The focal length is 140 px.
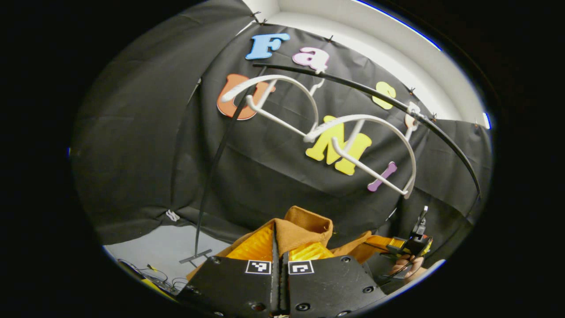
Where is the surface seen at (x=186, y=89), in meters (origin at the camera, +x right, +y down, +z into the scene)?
(-0.509, -0.433, 0.523)

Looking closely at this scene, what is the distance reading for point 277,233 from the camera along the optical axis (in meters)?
0.110

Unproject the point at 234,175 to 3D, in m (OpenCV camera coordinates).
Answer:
(-0.265, 0.093, 0.743)

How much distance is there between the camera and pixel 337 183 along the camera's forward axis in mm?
744

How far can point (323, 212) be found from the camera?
806 millimetres

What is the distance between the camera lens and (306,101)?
663 mm

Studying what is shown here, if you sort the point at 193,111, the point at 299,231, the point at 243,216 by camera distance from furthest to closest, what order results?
the point at 243,216, the point at 193,111, the point at 299,231

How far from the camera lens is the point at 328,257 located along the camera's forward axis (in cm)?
7.2

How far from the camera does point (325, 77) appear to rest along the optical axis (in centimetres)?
24.5

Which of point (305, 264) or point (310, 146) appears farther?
point (310, 146)

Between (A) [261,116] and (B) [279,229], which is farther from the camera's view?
(A) [261,116]

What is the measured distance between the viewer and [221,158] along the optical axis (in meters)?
0.714

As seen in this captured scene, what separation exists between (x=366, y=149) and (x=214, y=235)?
4.346ft

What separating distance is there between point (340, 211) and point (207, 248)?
3.471ft

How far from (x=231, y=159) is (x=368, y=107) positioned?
84.8 centimetres

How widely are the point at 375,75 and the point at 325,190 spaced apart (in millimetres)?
909

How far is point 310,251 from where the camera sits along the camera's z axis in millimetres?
82

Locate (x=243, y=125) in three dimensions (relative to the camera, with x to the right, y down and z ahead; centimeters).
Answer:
(-19.3, -20.1, 66.4)

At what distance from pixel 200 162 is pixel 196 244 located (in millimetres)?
534

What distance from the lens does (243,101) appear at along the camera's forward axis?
1.081 feet

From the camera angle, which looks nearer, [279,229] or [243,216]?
[279,229]

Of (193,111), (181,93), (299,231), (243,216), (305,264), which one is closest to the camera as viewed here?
(305,264)

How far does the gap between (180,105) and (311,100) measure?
69.1 centimetres
